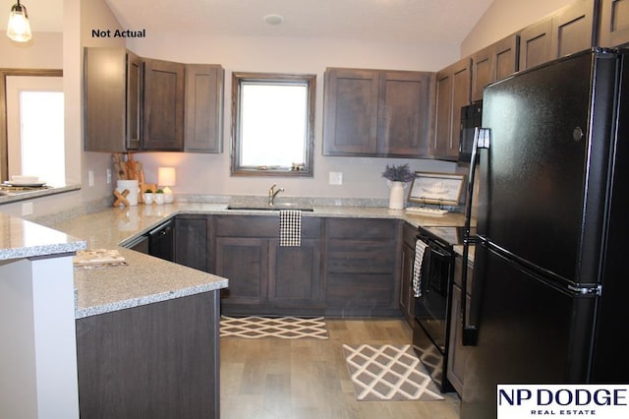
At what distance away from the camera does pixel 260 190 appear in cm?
469

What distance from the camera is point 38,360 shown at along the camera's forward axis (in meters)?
1.38

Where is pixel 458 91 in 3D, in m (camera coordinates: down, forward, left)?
(-0.89, 3.78, -1.09)

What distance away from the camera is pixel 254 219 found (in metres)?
4.10

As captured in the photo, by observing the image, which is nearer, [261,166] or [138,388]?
[138,388]

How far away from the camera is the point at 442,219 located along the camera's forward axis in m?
4.00

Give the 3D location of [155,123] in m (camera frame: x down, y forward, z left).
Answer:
(-0.71, 4.13, 1.32)

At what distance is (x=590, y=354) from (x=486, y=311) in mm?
598

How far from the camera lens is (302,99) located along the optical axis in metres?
4.67

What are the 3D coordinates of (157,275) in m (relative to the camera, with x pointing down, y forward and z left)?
(0.26, 1.94, 0.61)

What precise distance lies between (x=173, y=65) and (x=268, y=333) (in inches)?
92.8

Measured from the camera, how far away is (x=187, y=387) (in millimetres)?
1798

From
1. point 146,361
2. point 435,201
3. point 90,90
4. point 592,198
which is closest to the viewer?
point 592,198

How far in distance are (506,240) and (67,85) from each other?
126 inches

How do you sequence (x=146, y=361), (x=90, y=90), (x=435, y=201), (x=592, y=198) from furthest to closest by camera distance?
(x=435, y=201), (x=90, y=90), (x=146, y=361), (x=592, y=198)

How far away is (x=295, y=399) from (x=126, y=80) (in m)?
2.56

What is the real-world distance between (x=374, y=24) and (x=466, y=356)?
2998mm

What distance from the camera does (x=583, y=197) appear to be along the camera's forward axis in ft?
4.75

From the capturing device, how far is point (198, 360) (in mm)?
1812

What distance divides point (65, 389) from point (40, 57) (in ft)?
12.9

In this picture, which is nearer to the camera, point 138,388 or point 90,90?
point 138,388

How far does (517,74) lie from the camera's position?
72.9 inches

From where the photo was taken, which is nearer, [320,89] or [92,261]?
[92,261]
